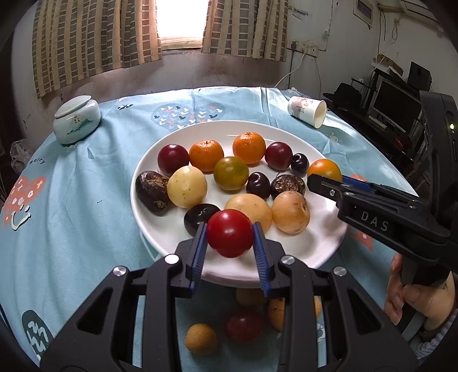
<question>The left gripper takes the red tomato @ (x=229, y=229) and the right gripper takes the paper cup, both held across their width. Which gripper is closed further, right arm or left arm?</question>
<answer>left arm</answer>
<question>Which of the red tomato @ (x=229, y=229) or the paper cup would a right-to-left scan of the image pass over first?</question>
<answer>the paper cup</answer>
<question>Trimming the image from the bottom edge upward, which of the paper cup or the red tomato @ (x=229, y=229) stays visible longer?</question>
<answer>the paper cup</answer>
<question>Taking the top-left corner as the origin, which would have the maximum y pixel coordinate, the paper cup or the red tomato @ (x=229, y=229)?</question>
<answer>the red tomato</answer>
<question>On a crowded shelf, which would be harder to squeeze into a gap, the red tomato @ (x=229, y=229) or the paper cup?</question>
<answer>the paper cup</answer>
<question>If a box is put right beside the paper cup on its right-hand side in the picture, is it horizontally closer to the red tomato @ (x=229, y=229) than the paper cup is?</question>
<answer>no</answer>
